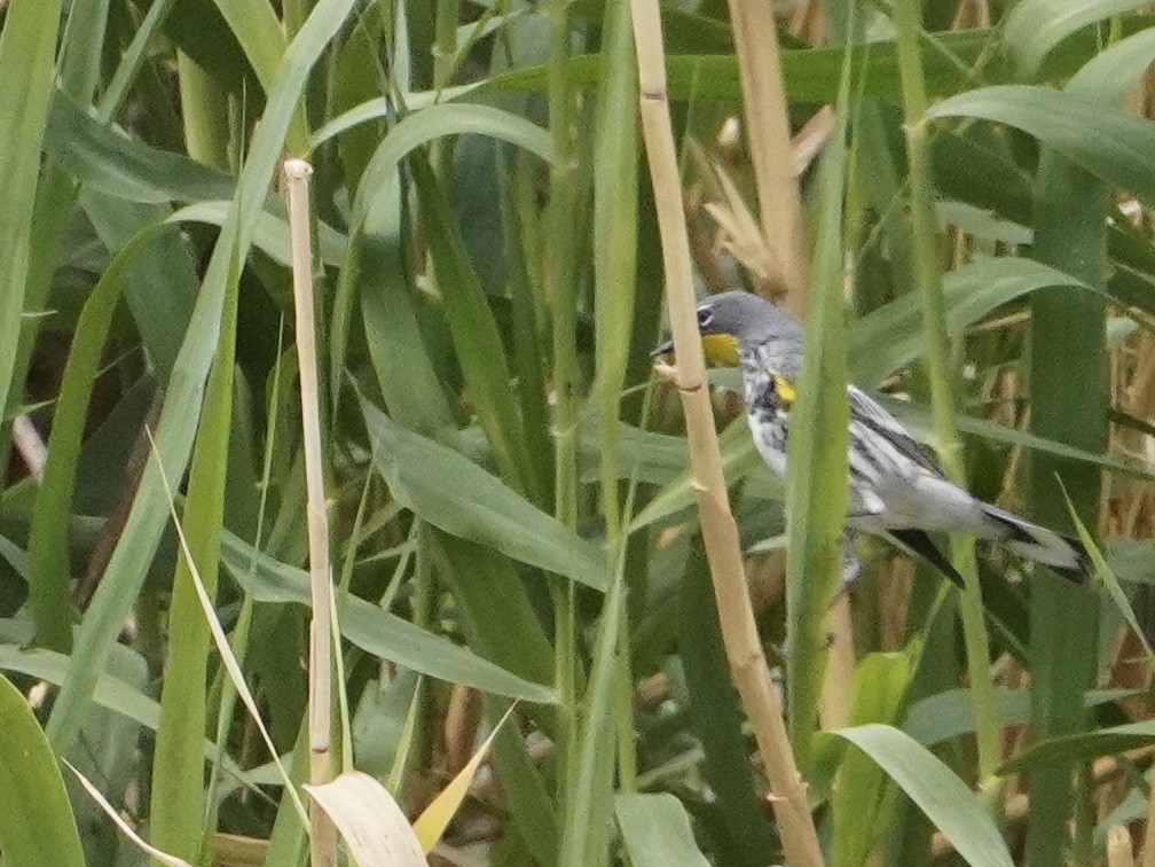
Please estimate the real-world length of the small bird, taking its longest visible dimension. Answer: 14.4 cm
Exceeds 10 cm in width: the small bird? Write 1 for yes and 0 for no. Answer: 0
will need to grip the green leaf at column 818, row 450, how wide is it Answer: 1.2 cm
is the curved leaf at column 377, row 629 thinner than 3 cm across
Write 1 for yes and 0 for no. Answer: 1
Determine the distance from the curved leaf at column 377, row 629 to the green leaf at column 818, row 450. Answer: 17.5 cm
